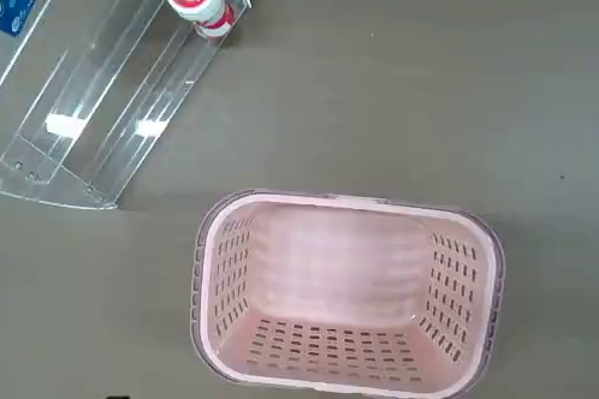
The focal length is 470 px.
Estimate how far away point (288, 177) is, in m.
0.613
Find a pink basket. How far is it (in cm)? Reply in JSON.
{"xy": [331, 292], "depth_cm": 63.0}
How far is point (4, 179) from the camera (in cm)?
52.9
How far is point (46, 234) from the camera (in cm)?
63.9
